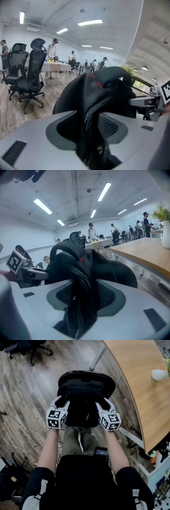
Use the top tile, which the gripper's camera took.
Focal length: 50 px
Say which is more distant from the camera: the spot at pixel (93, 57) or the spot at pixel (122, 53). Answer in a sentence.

Of the spot at pixel (93, 57) and the spot at pixel (122, 53), the one with the larger depth is the spot at pixel (93, 57).

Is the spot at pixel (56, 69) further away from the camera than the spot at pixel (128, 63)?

no

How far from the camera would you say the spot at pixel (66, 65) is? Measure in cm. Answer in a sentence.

In camera coordinates, the spot at pixel (66, 65) has a depth of 172 cm.

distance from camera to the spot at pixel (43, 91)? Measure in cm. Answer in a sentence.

The distance from the camera to the spot at pixel (43, 91) is 128 cm.

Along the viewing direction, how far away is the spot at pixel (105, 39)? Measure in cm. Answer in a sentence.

The z-distance from the camera to the spot at pixel (105, 39) is 381 cm.

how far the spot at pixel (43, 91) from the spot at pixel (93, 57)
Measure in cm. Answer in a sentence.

The distance of the spot at pixel (43, 91) from the spot at pixel (93, 57) is about 584 cm.

